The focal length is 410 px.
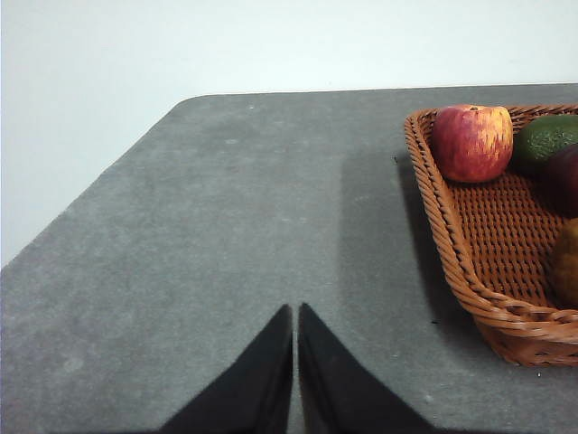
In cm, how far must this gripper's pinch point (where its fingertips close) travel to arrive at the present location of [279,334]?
2.3

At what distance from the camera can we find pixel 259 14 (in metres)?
0.654

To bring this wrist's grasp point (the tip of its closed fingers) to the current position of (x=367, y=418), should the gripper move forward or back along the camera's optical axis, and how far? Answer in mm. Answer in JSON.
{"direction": "back", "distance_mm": 54}

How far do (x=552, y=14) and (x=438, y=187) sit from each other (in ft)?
1.707

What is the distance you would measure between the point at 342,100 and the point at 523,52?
29.5 centimetres

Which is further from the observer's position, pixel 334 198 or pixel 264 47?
pixel 264 47

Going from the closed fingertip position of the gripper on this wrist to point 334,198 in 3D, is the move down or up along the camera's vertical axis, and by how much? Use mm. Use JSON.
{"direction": "up", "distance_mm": 48}

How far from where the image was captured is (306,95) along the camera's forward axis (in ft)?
2.327

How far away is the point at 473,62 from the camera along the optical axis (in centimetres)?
66.8

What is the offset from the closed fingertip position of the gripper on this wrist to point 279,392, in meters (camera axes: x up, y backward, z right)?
(-0.010, 0.030, -0.005)

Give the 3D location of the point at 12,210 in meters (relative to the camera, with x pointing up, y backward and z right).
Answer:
(0.016, -0.868, -0.597)

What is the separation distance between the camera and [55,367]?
25.0 centimetres

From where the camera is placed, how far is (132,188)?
44.4 centimetres

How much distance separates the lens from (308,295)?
0.958 ft

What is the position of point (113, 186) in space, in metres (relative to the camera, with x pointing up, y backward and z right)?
(0.034, -0.451, -0.200)

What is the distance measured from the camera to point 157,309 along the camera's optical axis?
28.7 centimetres

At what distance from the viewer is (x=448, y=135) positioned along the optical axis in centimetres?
36.6

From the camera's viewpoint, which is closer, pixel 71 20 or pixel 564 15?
pixel 564 15

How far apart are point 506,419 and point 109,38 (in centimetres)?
75.7

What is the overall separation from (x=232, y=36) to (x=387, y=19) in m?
0.249

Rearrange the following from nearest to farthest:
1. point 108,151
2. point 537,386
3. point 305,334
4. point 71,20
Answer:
point 305,334, point 537,386, point 71,20, point 108,151

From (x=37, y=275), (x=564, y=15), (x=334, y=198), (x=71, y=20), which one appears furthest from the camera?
(x=71, y=20)

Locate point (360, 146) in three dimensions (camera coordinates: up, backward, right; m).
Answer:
(0.087, -0.504, 0.080)

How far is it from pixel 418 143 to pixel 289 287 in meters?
0.172

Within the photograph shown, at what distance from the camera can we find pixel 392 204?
0.387 metres

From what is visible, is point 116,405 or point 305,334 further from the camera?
point 116,405

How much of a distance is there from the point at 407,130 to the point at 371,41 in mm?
346
